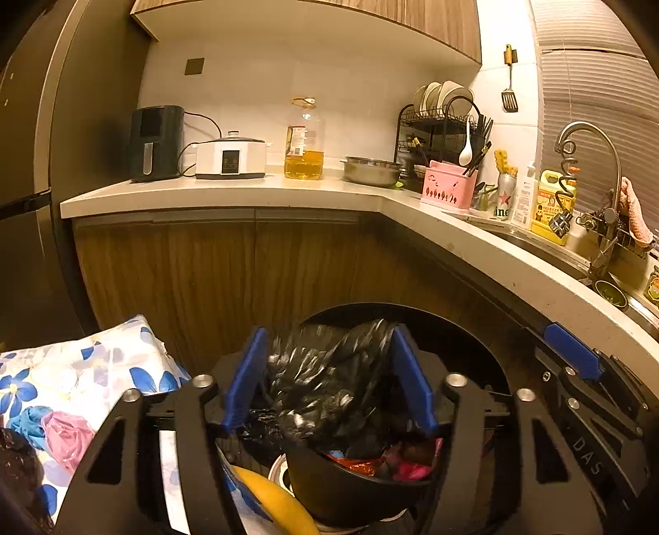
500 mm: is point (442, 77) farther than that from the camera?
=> Yes
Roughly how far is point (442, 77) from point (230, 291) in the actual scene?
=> Around 149.2 cm
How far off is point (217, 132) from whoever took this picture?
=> Around 94.1 cm
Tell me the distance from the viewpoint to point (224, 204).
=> Around 58.4 cm
